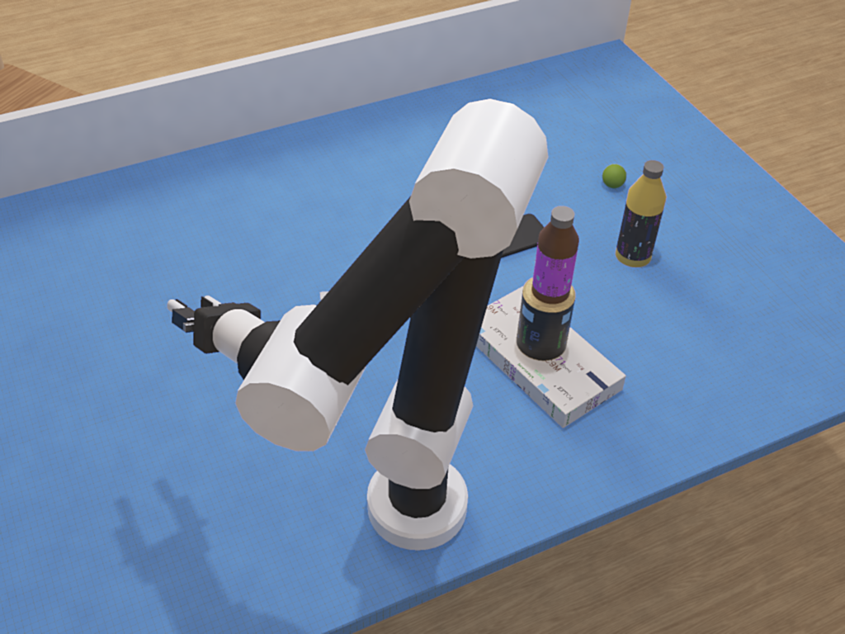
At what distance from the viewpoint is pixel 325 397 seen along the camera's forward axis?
3.213 feet

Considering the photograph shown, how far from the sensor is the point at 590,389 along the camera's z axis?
146.7 cm

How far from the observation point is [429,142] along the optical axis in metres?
1.904

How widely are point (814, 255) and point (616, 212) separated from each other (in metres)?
0.331

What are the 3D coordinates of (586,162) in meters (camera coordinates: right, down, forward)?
(0.295, -0.279, 1.875)

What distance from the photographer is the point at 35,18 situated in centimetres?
337.1

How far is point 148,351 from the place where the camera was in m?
1.540

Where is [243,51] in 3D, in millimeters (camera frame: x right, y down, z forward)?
(-562, -834, 3267)

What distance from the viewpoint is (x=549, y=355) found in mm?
1488

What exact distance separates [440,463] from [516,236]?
0.632 m

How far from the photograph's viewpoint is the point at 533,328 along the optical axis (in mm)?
1455

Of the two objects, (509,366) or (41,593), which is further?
(509,366)

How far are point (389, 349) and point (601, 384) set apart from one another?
318 mm

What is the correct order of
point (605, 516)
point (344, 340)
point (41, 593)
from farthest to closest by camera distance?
point (605, 516)
point (41, 593)
point (344, 340)

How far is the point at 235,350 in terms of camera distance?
1.084m

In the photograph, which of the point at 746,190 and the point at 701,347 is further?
the point at 746,190

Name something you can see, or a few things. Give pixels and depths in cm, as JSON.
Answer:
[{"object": "box", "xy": [554, 379], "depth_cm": 147.8}, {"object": "bottle", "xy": [642, 217], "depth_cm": 161.1}]

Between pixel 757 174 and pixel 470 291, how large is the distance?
104.7 cm
